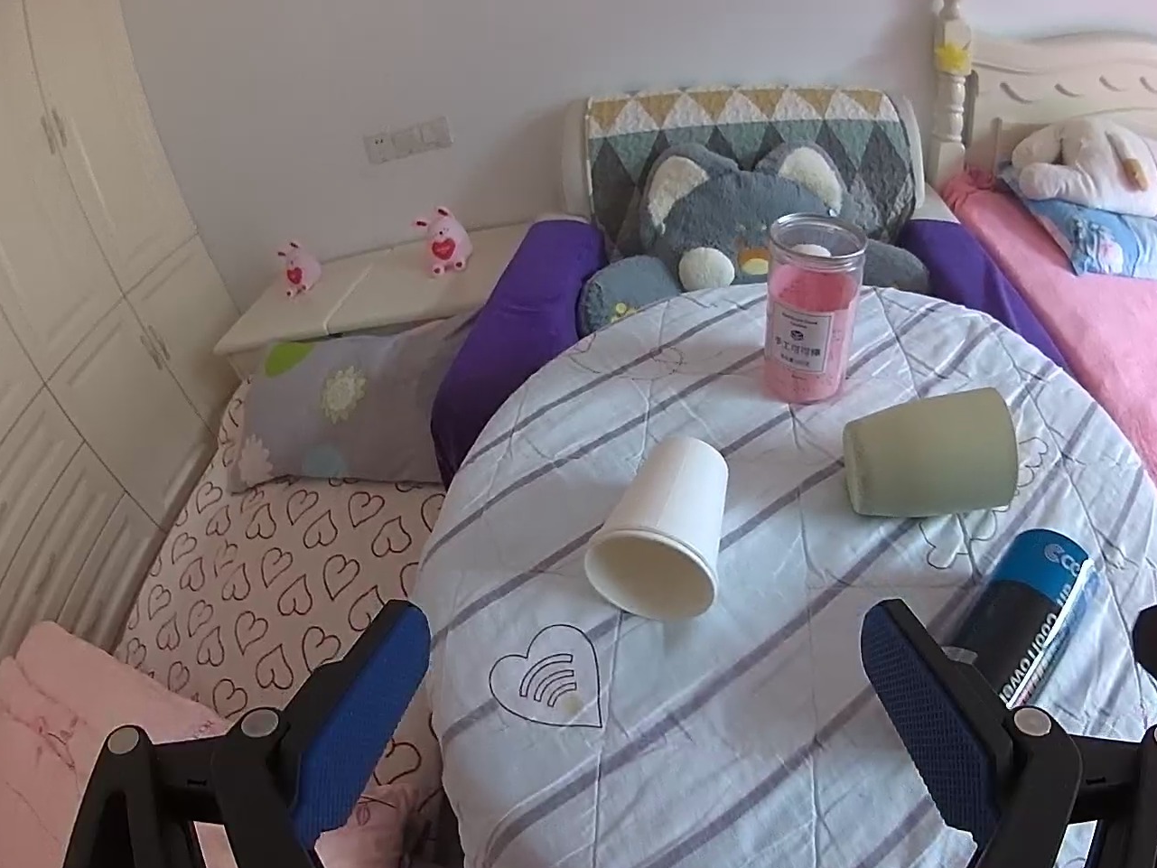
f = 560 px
Tip to tip, the white cup @ (659, 528) measures about 10.6 centimeters.
Edge to edge, the white cup @ (659, 528) spans 6.4 centimeters.
